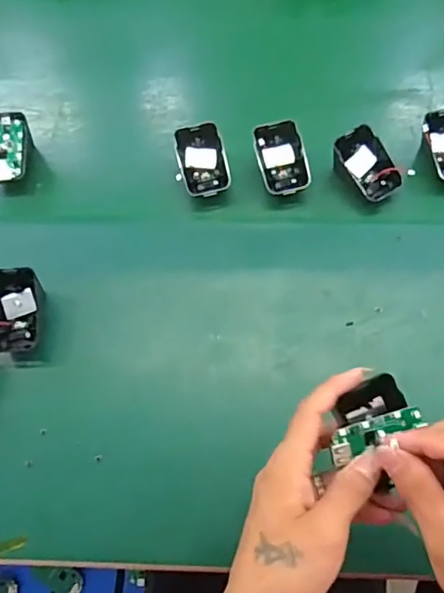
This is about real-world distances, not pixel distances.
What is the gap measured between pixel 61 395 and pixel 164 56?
0.773 m

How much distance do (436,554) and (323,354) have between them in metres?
0.198

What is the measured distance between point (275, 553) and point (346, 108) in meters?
0.677

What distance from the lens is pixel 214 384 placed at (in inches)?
17.85

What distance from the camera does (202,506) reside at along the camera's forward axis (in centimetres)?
40.8

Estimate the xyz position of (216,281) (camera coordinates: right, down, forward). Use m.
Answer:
(-0.004, -0.012, 0.509)

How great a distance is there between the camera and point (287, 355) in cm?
45.9

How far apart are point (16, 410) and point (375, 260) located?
1.104 ft

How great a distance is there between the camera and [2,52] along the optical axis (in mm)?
900

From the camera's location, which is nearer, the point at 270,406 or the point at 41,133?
the point at 270,406

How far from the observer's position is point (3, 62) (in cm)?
89.8

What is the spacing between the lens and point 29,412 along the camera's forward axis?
1.508ft

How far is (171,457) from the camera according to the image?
0.429 m

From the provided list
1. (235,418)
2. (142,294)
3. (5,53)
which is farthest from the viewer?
(5,53)

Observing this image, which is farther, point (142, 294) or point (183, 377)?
point (142, 294)

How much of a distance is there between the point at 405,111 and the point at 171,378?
0.573 metres

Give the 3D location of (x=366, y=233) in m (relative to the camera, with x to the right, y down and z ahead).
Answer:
(0.136, -0.057, 0.510)

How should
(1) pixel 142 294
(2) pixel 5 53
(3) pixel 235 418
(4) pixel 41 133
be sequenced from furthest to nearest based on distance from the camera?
(2) pixel 5 53
(4) pixel 41 133
(1) pixel 142 294
(3) pixel 235 418

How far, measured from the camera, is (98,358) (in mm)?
474

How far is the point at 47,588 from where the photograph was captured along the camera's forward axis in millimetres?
599

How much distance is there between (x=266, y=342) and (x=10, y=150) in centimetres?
32.3

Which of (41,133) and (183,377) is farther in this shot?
(41,133)

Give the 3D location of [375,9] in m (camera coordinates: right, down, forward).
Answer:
(0.206, -0.377, 0.742)
